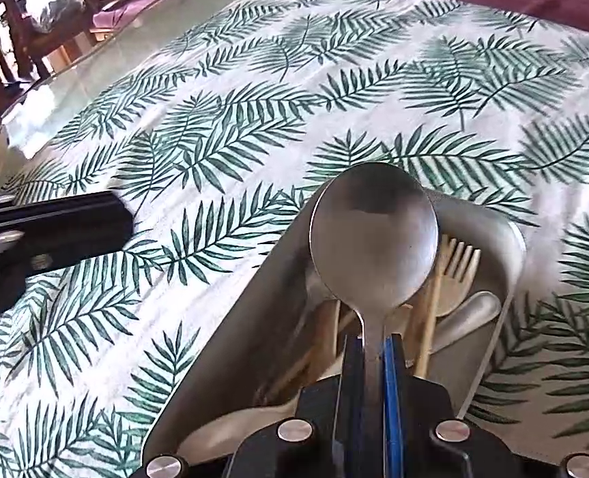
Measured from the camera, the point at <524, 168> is 286 mm away.
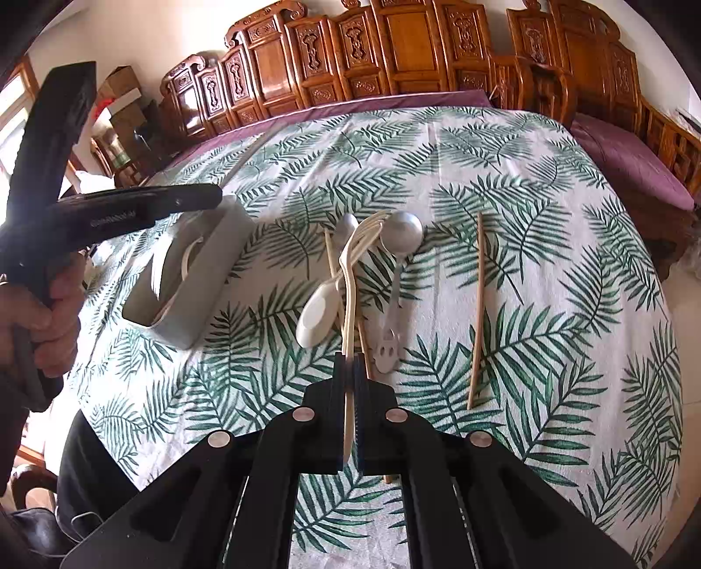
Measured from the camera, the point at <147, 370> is 261 mm away.
